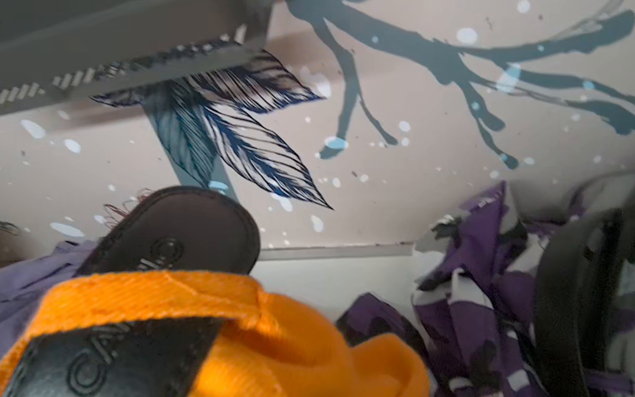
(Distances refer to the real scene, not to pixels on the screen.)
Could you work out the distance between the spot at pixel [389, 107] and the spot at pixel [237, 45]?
0.234 m
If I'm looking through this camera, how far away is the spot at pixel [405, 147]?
0.532 m
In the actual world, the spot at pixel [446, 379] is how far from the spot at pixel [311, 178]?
0.292 m
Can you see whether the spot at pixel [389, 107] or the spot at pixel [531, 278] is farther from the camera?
the spot at pixel [389, 107]
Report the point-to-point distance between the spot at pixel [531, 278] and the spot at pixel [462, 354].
0.097 m
